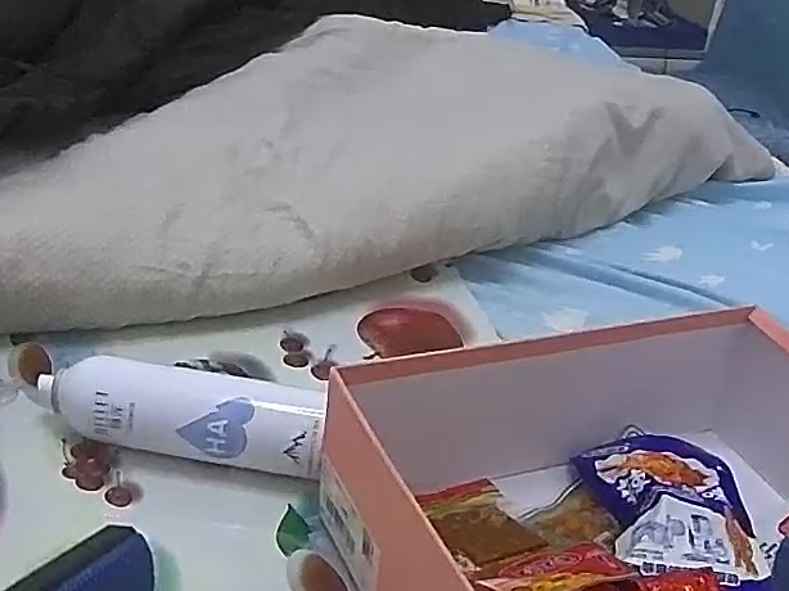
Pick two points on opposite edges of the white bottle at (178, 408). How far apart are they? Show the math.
Real size ≈ 6.1 cm
Edges: (169, 458), (186, 367)
Apparent size = √((186 − 169)² + (458 − 367)²) = 93 px
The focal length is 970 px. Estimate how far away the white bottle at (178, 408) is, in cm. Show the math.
Depth = focal length × real size / apparent size = 970 × 6.1 / 93 = 63.6 cm
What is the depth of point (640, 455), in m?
0.671
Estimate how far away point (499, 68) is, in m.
1.068
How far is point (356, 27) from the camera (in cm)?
106.4
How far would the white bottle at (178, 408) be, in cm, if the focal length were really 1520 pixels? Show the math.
Depth = focal length × real size / apparent size = 1520 × 6.1 / 93 = 99.7 cm
